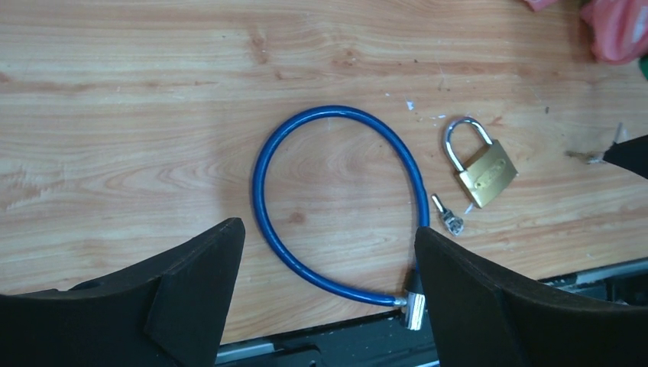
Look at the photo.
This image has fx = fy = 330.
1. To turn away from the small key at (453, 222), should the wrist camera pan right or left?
left
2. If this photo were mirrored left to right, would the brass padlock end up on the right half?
no
